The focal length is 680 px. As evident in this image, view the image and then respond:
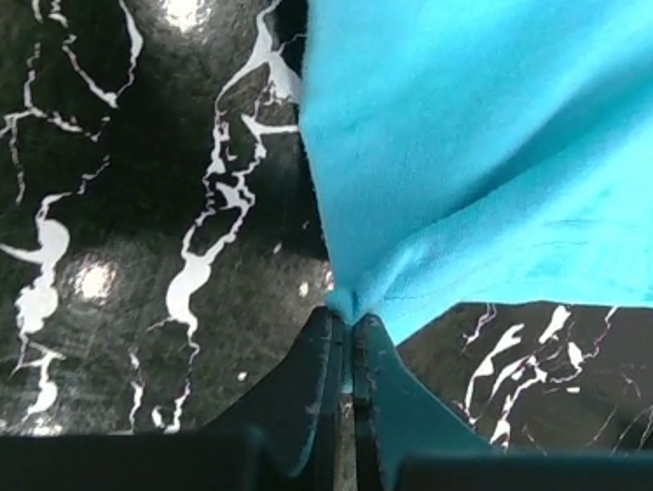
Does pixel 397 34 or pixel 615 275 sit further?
pixel 615 275

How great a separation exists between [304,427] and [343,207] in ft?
0.299

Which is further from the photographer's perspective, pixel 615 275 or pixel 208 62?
pixel 615 275

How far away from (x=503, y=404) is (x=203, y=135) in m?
0.142

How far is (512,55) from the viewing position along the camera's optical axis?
0.172 meters

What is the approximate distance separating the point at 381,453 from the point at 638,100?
154 millimetres

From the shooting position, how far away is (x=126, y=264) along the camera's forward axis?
0.161 metres

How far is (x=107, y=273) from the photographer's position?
0.160 metres

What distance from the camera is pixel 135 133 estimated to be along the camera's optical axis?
0.486ft

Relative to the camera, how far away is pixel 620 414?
0.261 metres

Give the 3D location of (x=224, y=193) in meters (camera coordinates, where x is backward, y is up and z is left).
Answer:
(-0.161, 0.012, 0.024)

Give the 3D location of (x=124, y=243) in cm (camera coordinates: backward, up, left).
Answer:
(-15.8, 0.0, 4.6)

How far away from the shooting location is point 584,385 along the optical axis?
244 mm

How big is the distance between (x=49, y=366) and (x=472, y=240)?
0.109 meters

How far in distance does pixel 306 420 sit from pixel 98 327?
0.095 metres

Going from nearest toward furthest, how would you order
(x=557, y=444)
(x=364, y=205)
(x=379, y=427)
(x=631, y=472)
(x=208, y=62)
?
(x=631, y=472), (x=379, y=427), (x=208, y=62), (x=364, y=205), (x=557, y=444)

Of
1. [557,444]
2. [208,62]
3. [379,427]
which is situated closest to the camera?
[379,427]

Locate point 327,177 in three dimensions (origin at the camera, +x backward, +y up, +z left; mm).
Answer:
(-167, 17, 0)

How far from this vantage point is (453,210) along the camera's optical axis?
0.176 metres

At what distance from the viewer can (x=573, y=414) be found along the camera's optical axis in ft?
0.818

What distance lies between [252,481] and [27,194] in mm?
125

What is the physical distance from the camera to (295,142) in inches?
6.38

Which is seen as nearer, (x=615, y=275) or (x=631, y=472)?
(x=631, y=472)
